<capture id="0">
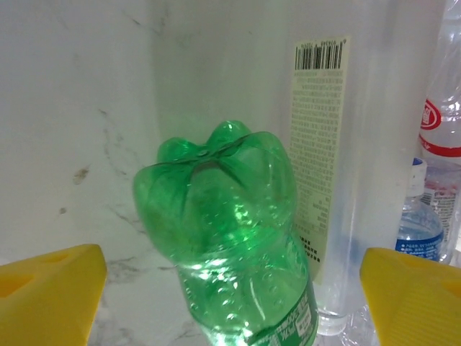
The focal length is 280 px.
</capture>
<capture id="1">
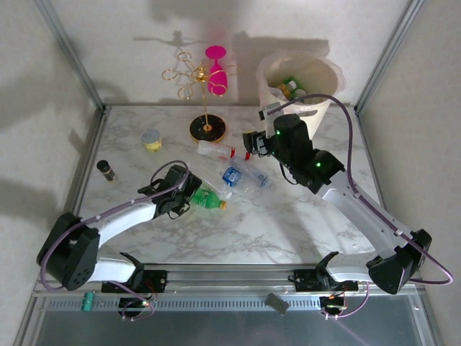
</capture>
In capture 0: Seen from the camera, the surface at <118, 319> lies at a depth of 0.142 m.
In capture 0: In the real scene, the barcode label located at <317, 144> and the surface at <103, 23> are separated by 0.105 m, point to point.
